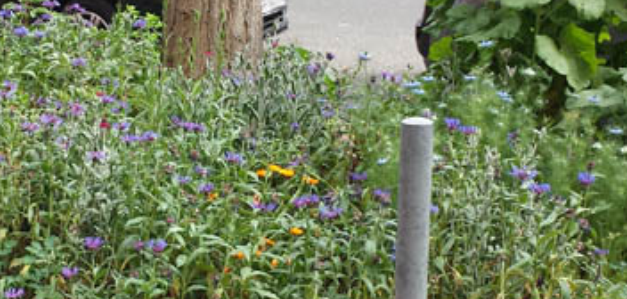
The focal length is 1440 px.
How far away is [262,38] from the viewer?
7.12 metres

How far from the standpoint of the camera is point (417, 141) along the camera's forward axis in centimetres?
401

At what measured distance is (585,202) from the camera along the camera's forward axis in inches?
207

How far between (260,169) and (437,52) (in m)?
1.13

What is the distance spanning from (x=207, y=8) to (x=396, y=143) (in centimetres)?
169

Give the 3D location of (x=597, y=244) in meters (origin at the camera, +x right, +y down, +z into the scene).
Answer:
(1.01, 0.34, 5.27)

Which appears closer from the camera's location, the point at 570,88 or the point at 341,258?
the point at 341,258

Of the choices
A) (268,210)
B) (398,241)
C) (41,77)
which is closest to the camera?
(398,241)

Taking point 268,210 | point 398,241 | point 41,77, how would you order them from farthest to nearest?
point 41,77 → point 268,210 → point 398,241

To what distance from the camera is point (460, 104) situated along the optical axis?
5.61m

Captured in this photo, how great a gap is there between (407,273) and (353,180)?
4.35 feet

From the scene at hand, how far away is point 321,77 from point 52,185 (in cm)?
158

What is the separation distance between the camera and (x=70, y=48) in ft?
21.4

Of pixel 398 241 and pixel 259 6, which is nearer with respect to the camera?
pixel 398 241

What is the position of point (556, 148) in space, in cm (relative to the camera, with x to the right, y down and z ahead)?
(88, 0, 534)

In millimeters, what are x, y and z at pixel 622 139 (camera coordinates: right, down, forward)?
(1181, -37, 5671)

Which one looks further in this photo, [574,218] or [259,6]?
[259,6]

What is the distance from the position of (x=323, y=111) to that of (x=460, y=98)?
560mm

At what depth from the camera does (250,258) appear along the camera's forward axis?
14.9 feet

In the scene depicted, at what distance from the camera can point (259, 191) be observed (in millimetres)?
5081

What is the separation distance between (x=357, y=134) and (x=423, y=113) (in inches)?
14.6

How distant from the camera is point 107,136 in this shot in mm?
5177

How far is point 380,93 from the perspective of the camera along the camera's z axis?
6032mm
